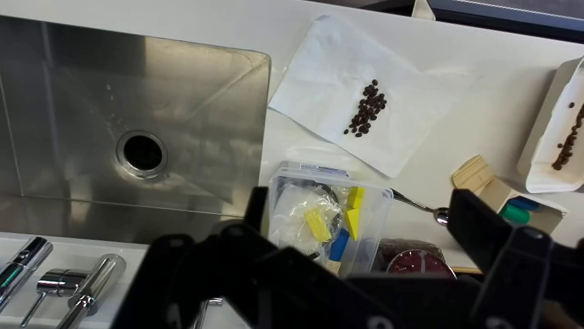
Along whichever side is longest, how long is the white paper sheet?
It's about 27.7 centimetres long.

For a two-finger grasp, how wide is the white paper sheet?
Probably around 18.1 centimetres.

